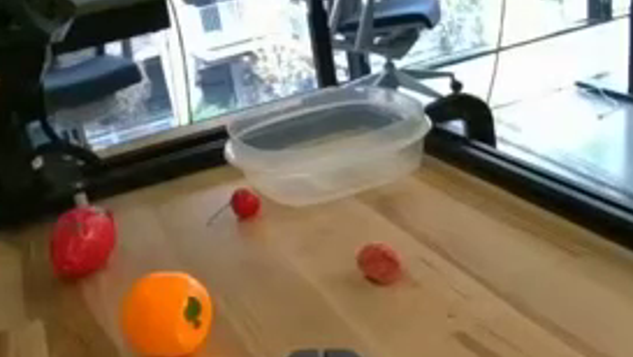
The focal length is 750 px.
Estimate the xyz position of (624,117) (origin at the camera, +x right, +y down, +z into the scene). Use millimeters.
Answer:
(1293, -249, 3329)

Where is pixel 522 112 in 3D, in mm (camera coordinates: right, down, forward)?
(937, -293, 3590)

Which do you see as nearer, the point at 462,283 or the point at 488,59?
the point at 462,283

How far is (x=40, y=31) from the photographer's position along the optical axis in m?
0.53

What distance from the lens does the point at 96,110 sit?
3.15 m

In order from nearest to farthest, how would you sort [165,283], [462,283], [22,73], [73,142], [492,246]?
[165,283], [462,283], [492,246], [22,73], [73,142]

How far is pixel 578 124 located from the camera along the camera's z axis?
3352 millimetres

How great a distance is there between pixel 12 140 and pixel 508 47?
354.6 cm

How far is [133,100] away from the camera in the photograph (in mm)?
3407

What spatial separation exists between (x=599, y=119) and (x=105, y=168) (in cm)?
296.5

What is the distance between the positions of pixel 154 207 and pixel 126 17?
1.809ft

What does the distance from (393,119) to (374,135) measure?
0.10 metres

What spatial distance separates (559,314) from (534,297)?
2.2cm

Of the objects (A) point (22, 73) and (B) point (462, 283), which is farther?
(A) point (22, 73)

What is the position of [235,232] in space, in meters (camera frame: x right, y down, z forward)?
(-0.065, 0.044, 0.603)

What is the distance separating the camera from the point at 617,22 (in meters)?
4.07

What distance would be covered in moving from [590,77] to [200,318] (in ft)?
11.97

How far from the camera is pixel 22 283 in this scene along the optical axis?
0.58 meters

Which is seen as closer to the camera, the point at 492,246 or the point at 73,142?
the point at 492,246

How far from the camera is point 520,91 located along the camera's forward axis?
3.74 m

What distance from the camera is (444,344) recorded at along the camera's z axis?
41.7 centimetres

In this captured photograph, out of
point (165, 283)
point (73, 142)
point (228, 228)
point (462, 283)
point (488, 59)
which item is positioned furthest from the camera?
point (488, 59)

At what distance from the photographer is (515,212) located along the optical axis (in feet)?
1.84
